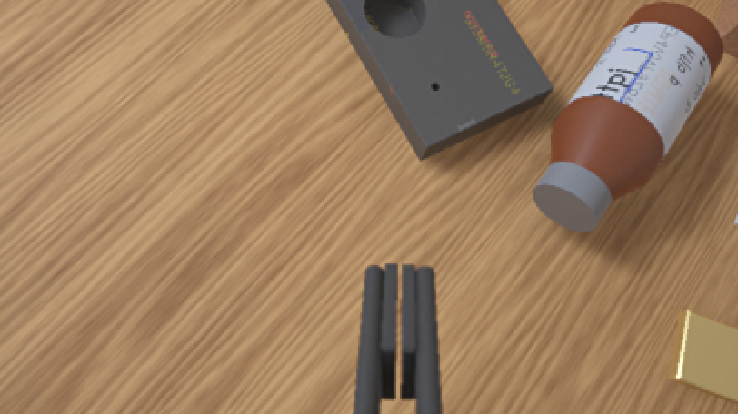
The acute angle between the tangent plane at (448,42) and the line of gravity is 90 degrees.
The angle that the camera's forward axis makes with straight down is 18 degrees.
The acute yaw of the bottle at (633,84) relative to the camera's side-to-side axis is 53 degrees.
